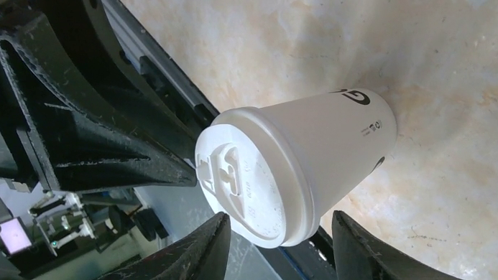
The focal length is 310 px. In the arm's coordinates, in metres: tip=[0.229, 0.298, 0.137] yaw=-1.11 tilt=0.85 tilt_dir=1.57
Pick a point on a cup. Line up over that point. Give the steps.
Cup: pixel (287, 154)
Spot straight below the gripper: (299, 206)
Gap right in the picture ≈ -0.008 m
Gap up in the picture ≈ 0.026 m
Picture right, in the arm's axes = (cos(yaw), sin(yaw)) = (cos(-1.11), sin(-1.11)) = (0.445, -0.896)
Picture up, in the arm's axes = (-sin(yaw), cos(yaw)) = (0.896, 0.445)
Move = gap right × picture right + gap up × picture up = -0.008 × (0.445, -0.896) + 0.026 × (0.896, 0.445) = (0.020, 0.019) m
Target = tip + move = (0.229, 0.298) + (0.020, 0.019) = (0.249, 0.317) m
Length of the move = √(0.020² + 0.019²) = 0.028 m
Lined up already (within 0.02 m)? 0.028 ≥ 0.02, so no
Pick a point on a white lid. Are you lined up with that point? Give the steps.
White lid: pixel (264, 204)
Spot straight below the gripper: (299, 206)
Gap right in the picture ≈ -0.016 m
Gap up in the picture ≈ -0.003 m
Picture right, in the arm's axes = (cos(yaw), sin(yaw)) = (cos(-1.11), sin(-1.11)) = (0.445, -0.896)
Picture up, in the arm's axes = (-sin(yaw), cos(yaw)) = (0.896, 0.445)
Move = gap right × picture right + gap up × picture up = -0.016 × (0.445, -0.896) + (-0.003) × (0.896, 0.445) = (-0.010, 0.013) m
Target = tip + move = (0.229, 0.298) + (-0.010, 0.013) = (0.219, 0.311) m
Length of the move = √((-0.010)² + 0.013²) = 0.016 m
Lined up (within 0.02 m)? 0.016 < 0.02, so yes
